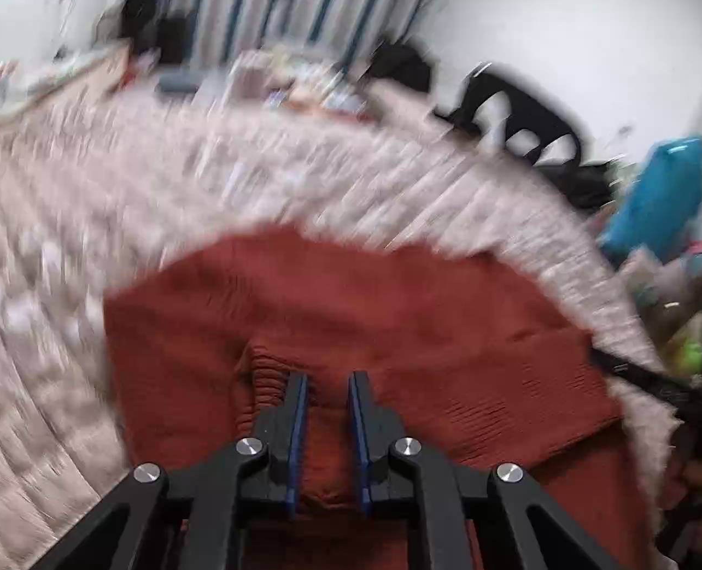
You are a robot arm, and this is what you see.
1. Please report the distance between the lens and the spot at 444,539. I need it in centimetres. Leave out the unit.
4.8
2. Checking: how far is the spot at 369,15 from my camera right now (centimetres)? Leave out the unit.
301.5
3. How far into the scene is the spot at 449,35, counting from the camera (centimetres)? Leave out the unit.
275.0
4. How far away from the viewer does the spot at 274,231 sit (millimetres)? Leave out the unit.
201
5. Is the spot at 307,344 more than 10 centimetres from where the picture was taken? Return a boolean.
true
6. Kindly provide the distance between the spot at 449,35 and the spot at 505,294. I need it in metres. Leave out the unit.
3.788
